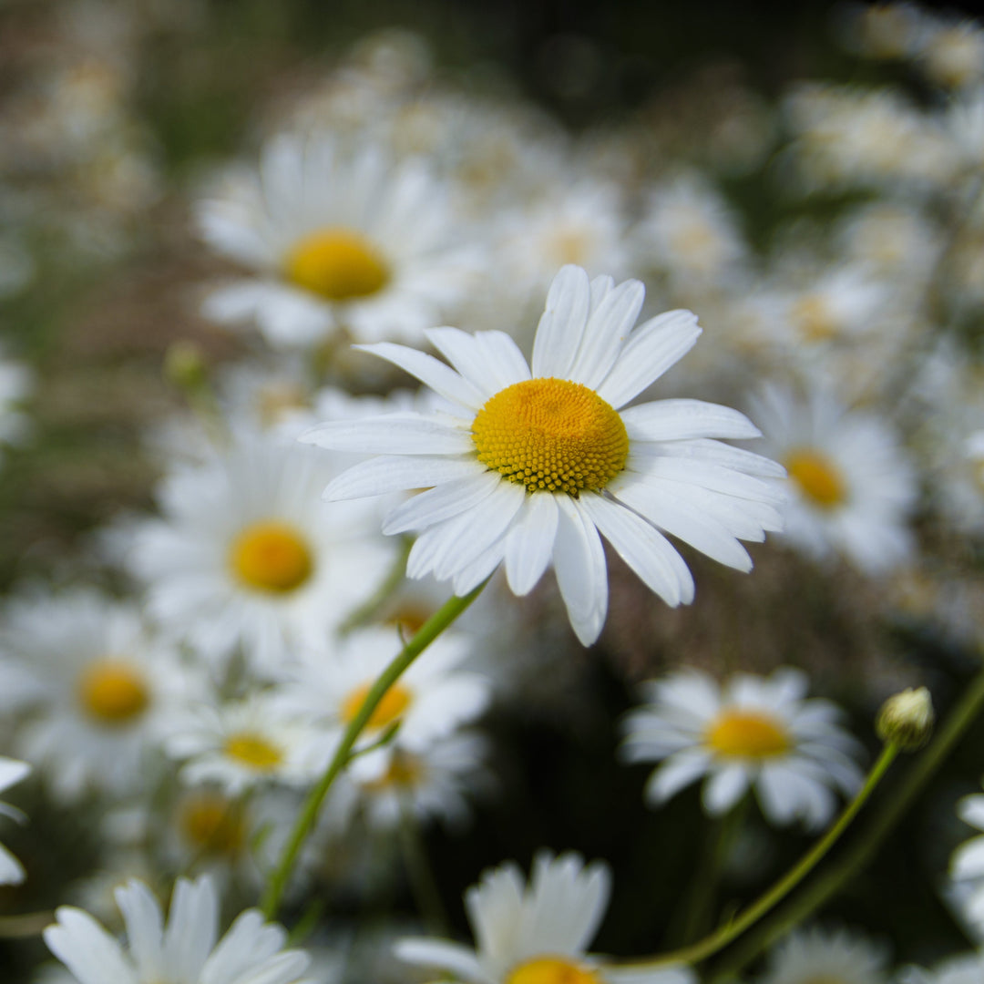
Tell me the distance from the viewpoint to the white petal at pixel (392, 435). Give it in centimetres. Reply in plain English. From the look of it, the white petal at pixel (392, 435) is 14.9 cm from the camera.
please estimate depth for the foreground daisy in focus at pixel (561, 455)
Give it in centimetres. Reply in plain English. From the look of it, the foreground daisy in focus at pixel (561, 455) is 15.1 cm from the camera.
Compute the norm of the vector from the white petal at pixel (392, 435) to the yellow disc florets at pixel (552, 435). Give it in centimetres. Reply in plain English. The estimated distance from the yellow disc florets at pixel (552, 435) to the white petal at pixel (392, 435) is 1.7 cm.
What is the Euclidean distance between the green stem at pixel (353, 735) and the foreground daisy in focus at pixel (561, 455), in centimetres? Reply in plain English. The distance of the green stem at pixel (353, 735) from the foreground daisy in focus at pixel (561, 455) is about 3.5 cm.
